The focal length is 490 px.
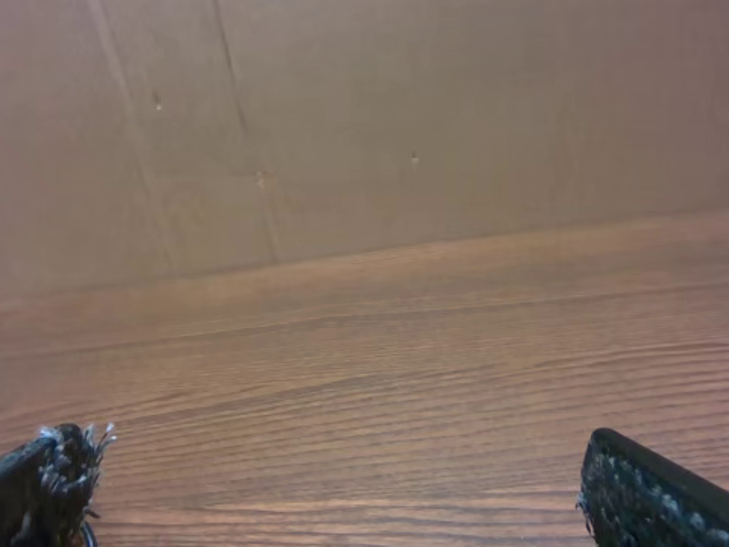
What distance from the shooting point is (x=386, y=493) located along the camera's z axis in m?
0.306

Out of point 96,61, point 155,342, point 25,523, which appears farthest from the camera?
point 96,61

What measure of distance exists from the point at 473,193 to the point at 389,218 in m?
0.106

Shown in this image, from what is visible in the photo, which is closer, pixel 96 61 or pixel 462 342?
pixel 462 342

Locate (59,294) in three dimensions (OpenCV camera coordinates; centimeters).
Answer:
(-43.3, 2.9, 68.0)

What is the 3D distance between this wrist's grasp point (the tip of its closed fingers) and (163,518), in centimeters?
28.0

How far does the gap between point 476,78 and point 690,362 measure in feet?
1.163

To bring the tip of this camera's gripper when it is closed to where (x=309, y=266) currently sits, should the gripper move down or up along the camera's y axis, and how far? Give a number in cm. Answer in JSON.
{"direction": "up", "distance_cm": 4.3}

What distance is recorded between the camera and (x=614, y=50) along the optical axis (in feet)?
1.745

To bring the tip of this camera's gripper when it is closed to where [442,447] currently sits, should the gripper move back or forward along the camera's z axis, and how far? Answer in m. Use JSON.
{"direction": "forward", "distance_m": 0.237}

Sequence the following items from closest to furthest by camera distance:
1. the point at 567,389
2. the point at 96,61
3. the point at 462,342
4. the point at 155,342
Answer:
1. the point at 567,389
2. the point at 462,342
3. the point at 155,342
4. the point at 96,61

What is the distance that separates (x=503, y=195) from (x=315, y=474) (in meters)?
0.414

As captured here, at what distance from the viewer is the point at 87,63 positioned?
1.830ft

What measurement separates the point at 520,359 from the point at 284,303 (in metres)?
0.264

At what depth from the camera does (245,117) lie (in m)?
0.578

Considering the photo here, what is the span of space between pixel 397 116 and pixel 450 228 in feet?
0.507

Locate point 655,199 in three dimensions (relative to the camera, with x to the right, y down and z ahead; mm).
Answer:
(348, -89, 601)

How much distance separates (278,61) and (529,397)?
1.430 ft

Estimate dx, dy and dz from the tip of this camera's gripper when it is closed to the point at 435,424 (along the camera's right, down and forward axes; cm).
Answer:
(5.4, 7.2, 25.6)

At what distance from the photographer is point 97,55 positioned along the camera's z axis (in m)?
0.553

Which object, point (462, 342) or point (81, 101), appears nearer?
point (462, 342)

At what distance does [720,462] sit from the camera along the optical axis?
291 mm

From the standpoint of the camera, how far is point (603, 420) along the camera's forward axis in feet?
1.088

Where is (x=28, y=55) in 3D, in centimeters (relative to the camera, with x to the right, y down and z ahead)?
(-39.5, -25.6, 55.6)

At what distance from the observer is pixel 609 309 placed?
1.460ft

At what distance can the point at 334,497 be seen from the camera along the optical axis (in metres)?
0.307

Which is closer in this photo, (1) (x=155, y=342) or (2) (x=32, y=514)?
(2) (x=32, y=514)
